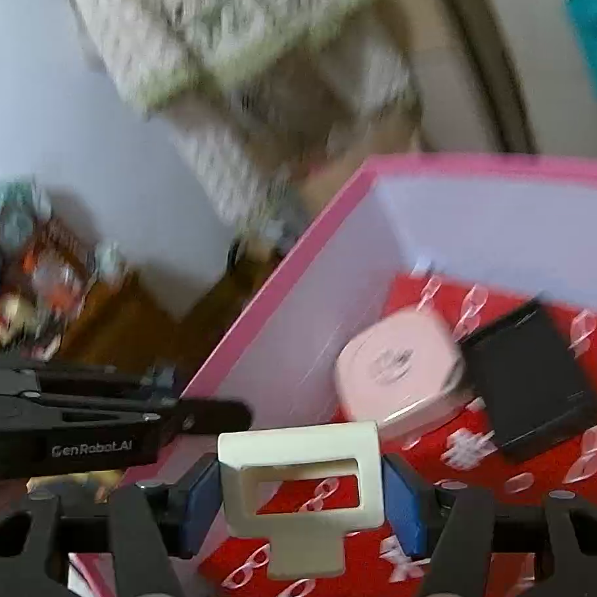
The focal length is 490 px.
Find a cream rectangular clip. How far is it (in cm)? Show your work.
Position in the image: (306, 542)
Edges: (296, 428), (308, 577)
Apparent size = √((308 − 296)² + (577 − 428)²) = 149 px
Actual size ≈ 4.2 cm
Depth = focal length × actual size ÷ apparent size = 490 × 4.2 ÷ 149 = 13.8 cm
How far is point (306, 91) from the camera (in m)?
1.22
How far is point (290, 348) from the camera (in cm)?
28.4
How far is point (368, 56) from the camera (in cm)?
99.2
